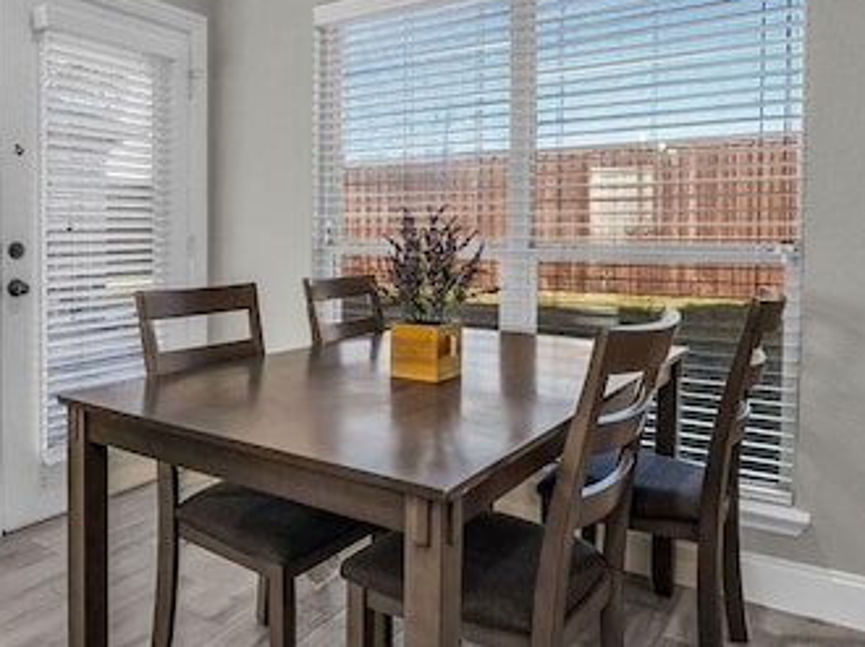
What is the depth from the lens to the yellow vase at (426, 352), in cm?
178.0
